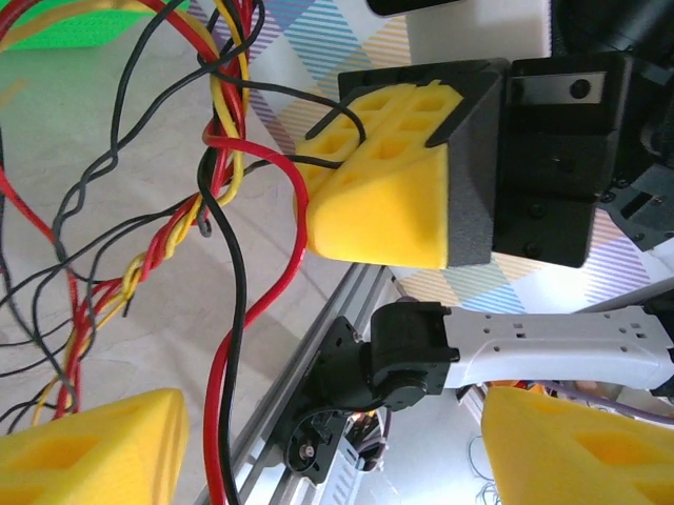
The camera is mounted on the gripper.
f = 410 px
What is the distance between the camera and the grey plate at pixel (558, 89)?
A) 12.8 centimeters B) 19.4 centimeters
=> A) 12.8 centimeters
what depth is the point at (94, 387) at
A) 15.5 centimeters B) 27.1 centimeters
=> B) 27.1 centimeters
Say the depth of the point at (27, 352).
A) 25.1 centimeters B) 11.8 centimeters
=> A) 25.1 centimeters
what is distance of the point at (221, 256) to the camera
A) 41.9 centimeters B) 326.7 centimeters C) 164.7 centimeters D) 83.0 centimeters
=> A) 41.9 centimeters
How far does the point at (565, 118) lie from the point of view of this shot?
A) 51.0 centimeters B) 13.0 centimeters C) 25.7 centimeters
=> B) 13.0 centimeters
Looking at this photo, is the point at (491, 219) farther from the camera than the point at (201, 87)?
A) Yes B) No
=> B) No
